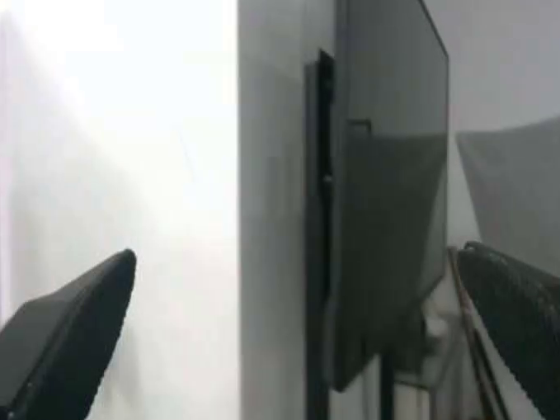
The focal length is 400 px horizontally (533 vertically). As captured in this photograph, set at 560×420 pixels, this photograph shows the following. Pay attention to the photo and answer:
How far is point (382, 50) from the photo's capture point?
693mm

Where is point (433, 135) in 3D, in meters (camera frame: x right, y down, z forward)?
(0.426, -0.154, 1.131)

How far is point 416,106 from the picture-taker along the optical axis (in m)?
0.935

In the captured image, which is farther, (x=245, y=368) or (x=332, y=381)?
(x=245, y=368)

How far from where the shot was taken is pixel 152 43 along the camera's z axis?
814 millimetres

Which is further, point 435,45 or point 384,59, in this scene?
point 435,45

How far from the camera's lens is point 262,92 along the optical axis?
0.785 m

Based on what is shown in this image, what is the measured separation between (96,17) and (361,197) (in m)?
0.683

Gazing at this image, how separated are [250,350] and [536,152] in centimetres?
102.6

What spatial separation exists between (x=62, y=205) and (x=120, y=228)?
0.720ft

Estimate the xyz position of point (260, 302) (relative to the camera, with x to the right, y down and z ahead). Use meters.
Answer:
(-0.039, 0.138, 0.789)

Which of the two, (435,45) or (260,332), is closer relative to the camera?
(260,332)

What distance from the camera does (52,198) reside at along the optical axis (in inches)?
39.27

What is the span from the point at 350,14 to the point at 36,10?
0.876m

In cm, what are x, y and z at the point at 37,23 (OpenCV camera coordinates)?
(-62.9, -36.3, 101.1)

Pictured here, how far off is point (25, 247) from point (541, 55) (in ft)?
8.676

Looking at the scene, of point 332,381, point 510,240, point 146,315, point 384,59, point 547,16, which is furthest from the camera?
point 547,16

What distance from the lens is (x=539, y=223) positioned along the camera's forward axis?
1269 millimetres

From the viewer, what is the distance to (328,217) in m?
0.798

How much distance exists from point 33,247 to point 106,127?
38.1 cm

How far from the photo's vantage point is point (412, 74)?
0.899m

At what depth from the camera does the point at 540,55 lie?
2341mm

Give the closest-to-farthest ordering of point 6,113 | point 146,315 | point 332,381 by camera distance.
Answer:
point 332,381
point 146,315
point 6,113
